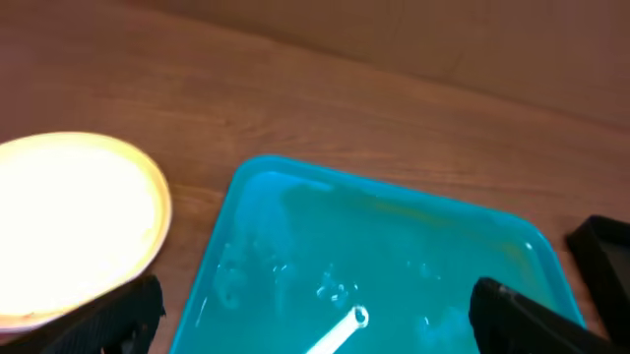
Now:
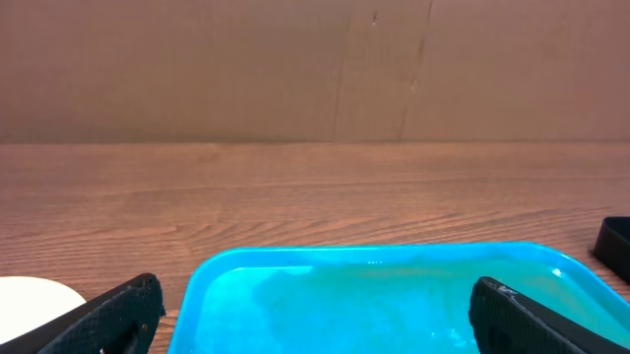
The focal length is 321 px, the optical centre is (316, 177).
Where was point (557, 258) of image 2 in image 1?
[534, 235]
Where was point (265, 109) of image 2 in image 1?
[323, 16]
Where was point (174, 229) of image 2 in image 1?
[224, 122]
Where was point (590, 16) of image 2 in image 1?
out of view
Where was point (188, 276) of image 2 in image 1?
[233, 169]
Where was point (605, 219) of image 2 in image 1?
[591, 216]
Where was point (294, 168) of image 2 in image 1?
[337, 87]
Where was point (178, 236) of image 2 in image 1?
[226, 130]
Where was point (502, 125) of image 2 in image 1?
[553, 94]
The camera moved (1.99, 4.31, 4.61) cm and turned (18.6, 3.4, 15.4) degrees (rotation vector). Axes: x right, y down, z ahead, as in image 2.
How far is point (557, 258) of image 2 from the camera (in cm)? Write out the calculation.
Match in image 1: (534, 235)
Lens distortion: small
Corrected for the turn = (534, 235) rotated by (-18.6, -3.4, -15.4) degrees = (546, 283)
Parallax in y = 283 − 258 = 25 px
Pixels from centre = 283 − 177 = 106 px
Depth = (focal length × move down − pixels from centre × move ahead) ÷ parallax = (321 × 4.31 − 106 × 4.61) ÷ 25 = (1383.51 − 488.66) ÷ 25 = 894.85 ÷ 25 = 35.8 cm
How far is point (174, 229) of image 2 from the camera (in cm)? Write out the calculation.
Match in image 1: (224, 122)
Lens distortion: small
Corrected for the turn = (224, 122) rotated by (-18.6, -3.4, -15.4) degrees = (205, 256)
Parallax in x = 205 − 174 = 31 px
Pixels from centre = 205 − 316 = -111 px
Depth = (focal length × move right − pixels from centre × move ahead) ÷ parallax = (321 × 1.99 − (-111) × 4.61) ÷ 31 = (638.79 − (-511.71)) ÷ 31 = 1150.5 ÷ 31 = 37.1 cm
